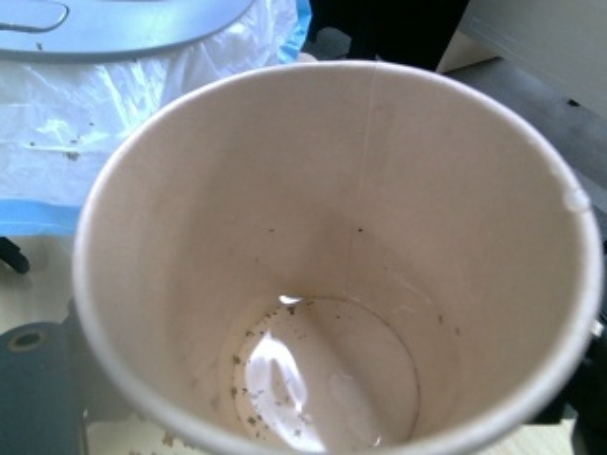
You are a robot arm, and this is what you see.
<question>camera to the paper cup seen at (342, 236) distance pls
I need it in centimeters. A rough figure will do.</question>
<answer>It's roughly 16 cm from the lens.</answer>
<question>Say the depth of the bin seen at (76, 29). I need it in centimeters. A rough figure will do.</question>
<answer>Estimated at 17 cm.</answer>
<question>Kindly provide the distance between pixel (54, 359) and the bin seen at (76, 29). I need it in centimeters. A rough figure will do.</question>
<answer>It comes to 17 cm.</answer>
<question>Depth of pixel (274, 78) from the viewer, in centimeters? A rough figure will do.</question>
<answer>Roughly 10 cm from the viewpoint.</answer>
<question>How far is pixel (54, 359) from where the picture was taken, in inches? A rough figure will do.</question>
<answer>The depth is 2 in.</answer>
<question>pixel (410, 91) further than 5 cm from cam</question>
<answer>yep</answer>
